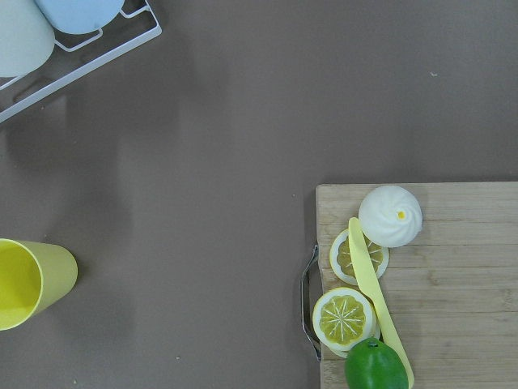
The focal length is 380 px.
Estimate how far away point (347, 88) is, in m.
0.408
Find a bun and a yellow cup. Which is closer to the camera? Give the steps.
Bun: pixel (390, 215), depth: about 34.3 cm
Yellow cup: pixel (24, 284), depth: about 38.3 cm
Depths: 34.3 < 38.3
Closer: bun
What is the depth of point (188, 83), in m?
0.410
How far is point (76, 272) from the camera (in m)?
0.390
